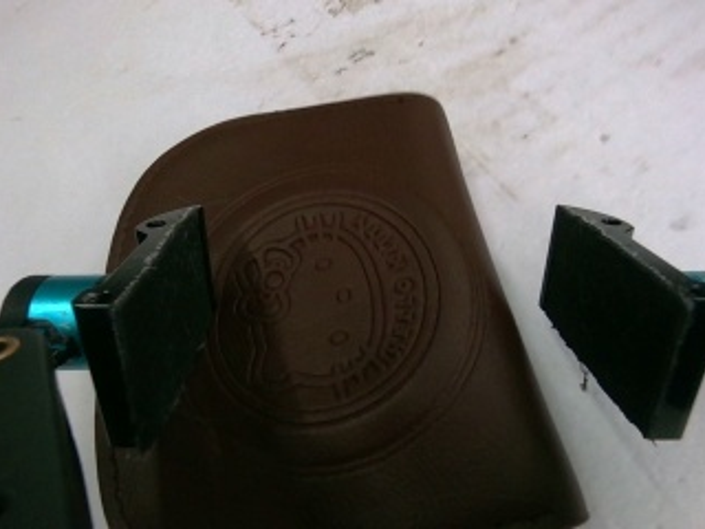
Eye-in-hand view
Measured from the camera, the point at (670, 181) is 128 millimeters away.
Relative to the camera, the brown leather pouch located at (346, 320) sits at a depth of 89 millimeters.
Looking at the point at (212, 162) and the point at (291, 89), the camera sits closer to the point at (212, 162).
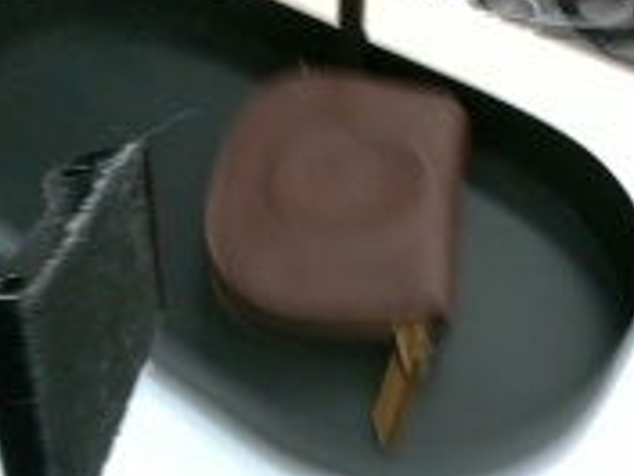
Measured from the camera, the point at (509, 178) is 299 millimeters away.
Relative to the camera, the tray floor located at (27, 99) sits at a depth of 334 millimeters.
Looking at the pouch located at (336, 207) and the point at (127, 228), the camera sits closer to the point at (127, 228).
